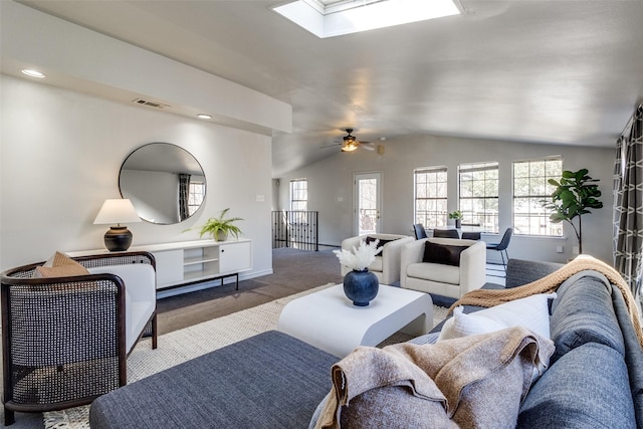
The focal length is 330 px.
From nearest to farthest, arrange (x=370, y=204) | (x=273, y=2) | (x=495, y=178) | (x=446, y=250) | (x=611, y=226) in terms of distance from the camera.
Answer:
(x=273, y=2) < (x=446, y=250) < (x=611, y=226) < (x=495, y=178) < (x=370, y=204)

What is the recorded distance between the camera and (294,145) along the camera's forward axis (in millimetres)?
7504

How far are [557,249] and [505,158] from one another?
1.92 m

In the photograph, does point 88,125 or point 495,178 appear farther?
point 495,178

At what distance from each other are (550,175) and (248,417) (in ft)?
22.4

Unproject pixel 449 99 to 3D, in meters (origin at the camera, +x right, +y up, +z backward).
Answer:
(1.51, 1.35, -3.93)

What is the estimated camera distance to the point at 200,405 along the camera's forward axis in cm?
121

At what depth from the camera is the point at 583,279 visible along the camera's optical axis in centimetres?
170

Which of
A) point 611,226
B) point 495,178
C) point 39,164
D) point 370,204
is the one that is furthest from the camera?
point 370,204

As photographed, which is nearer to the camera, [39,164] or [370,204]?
[39,164]

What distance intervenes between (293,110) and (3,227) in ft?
12.1

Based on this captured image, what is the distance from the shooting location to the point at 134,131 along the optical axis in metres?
3.78

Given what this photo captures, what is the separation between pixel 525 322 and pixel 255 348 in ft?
3.95

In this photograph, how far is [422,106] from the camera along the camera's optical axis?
4.49 meters

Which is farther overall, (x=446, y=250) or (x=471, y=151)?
(x=471, y=151)

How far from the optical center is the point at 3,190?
9.66 ft

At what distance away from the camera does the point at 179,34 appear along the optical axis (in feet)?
9.43

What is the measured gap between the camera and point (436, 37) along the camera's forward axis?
2.36 metres

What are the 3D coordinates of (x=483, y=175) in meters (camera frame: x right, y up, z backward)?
(3.35, 0.81, -6.85)

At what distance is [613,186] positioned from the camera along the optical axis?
5270 millimetres

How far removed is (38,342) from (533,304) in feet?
7.91

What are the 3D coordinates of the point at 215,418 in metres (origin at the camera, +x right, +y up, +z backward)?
(-0.36, -0.69, -1.13)

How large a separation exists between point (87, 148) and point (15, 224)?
0.95m
